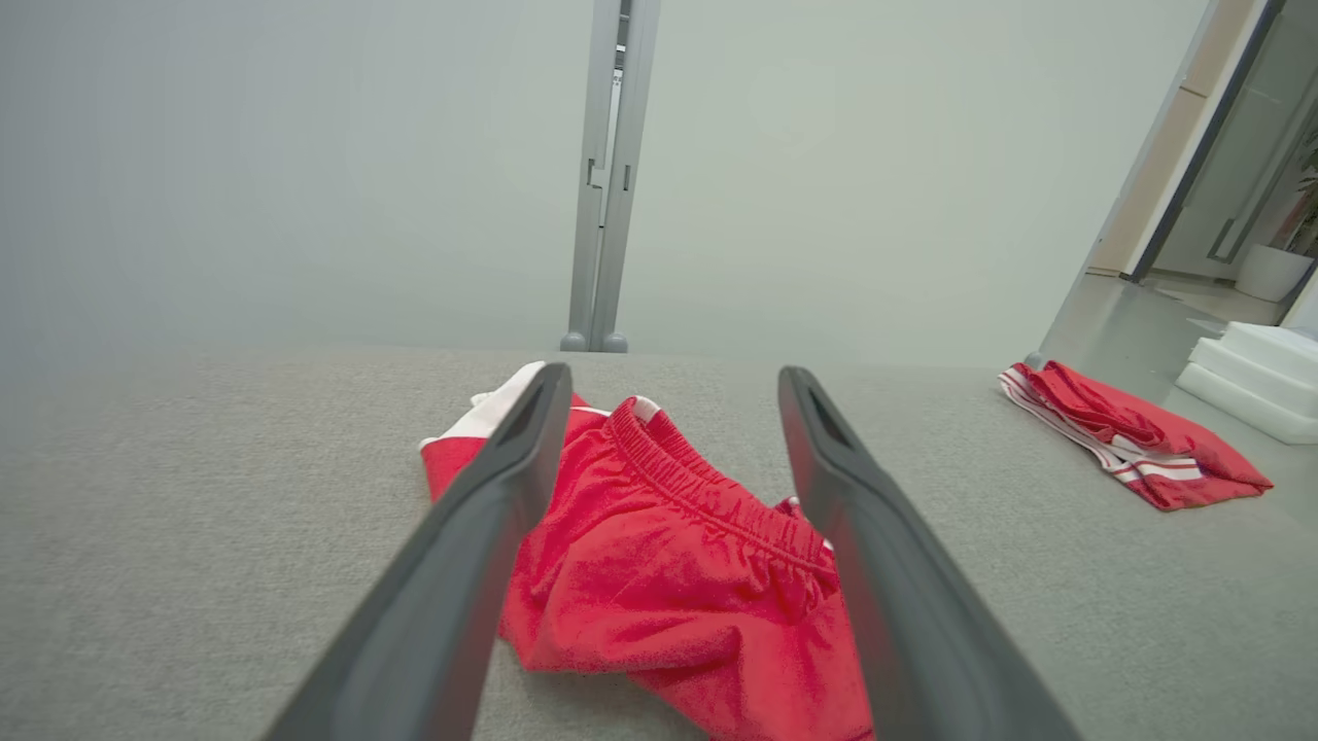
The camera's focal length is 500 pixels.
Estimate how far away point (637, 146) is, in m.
0.692
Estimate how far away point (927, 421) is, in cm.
44.7
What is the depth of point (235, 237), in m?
0.620
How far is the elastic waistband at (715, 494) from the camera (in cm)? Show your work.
Physical size ≈ 12.3 cm
Edge pixels: (611, 414), (813, 569)
Size in pixels = √((813 − 611)² + (569 − 414)²) = 255 px
Distance = focal length × physical size / size in pixels = 500 × 12.3 / 255 = 24.1 cm
